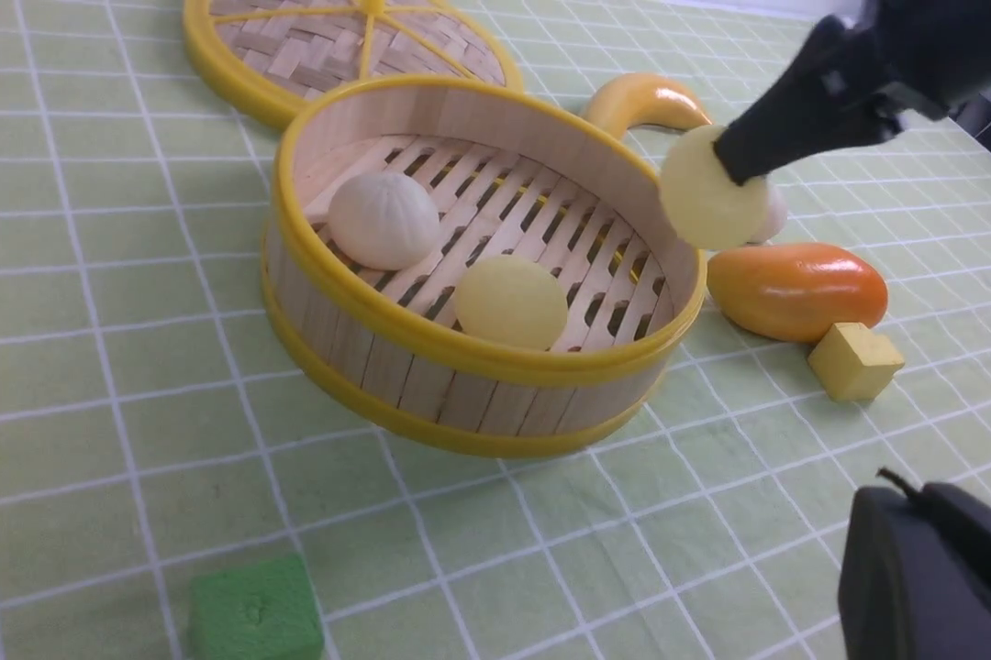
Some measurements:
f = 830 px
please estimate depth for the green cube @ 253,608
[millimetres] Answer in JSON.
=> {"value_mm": 268}
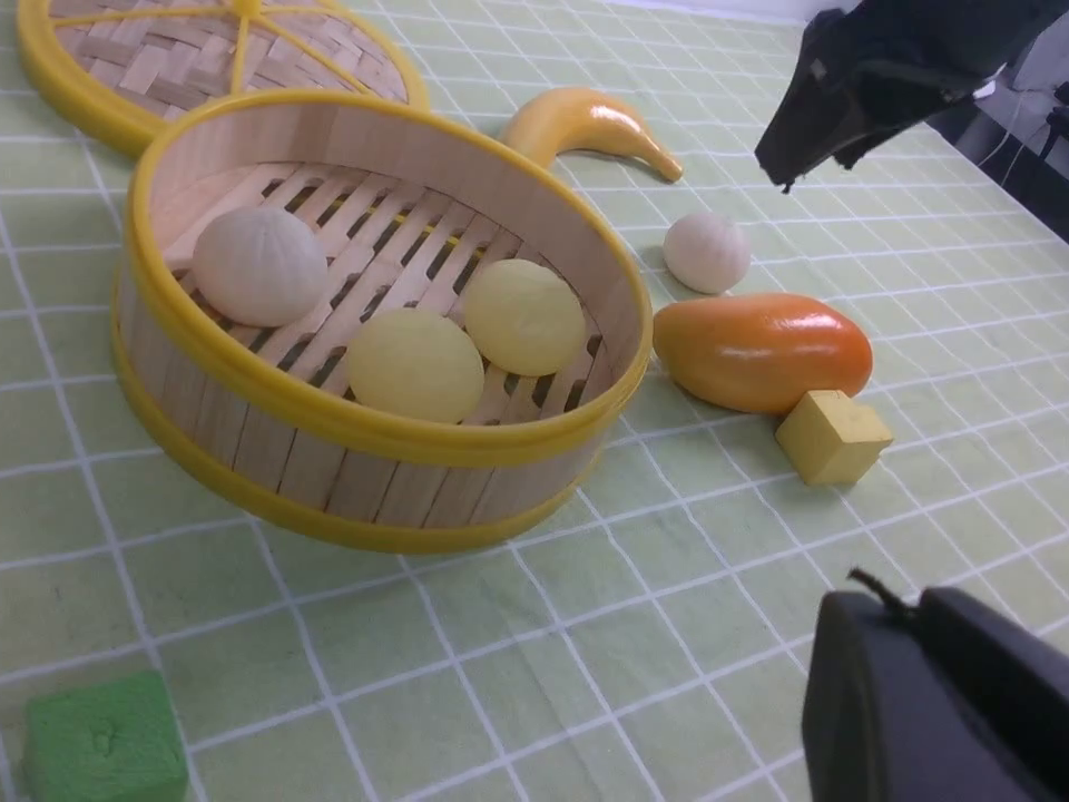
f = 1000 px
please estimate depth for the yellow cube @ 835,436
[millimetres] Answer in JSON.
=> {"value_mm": 493}
